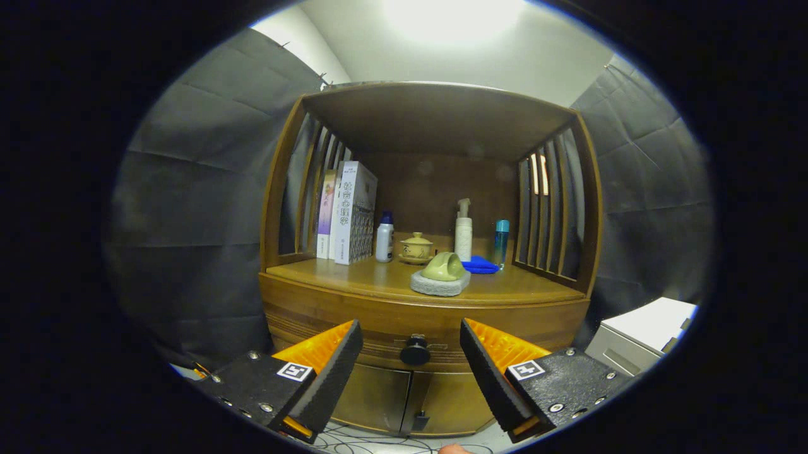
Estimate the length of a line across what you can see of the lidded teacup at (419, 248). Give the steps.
Real size: about 8.1 cm
Edge pixels: (399, 248), (433, 248)
Size in the image = 433 - 399 = 34 px
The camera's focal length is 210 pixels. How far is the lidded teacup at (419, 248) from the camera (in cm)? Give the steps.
Depth = focal length * real size / size in the image = 210 * 8.1 / 34 = 50.0 cm
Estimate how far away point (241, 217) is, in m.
0.66
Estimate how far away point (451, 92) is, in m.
0.27
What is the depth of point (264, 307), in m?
0.26
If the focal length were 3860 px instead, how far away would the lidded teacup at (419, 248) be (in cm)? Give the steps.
Depth = focal length * real size / size in the image = 3860 * 8.1 / 34 = 919.6 cm
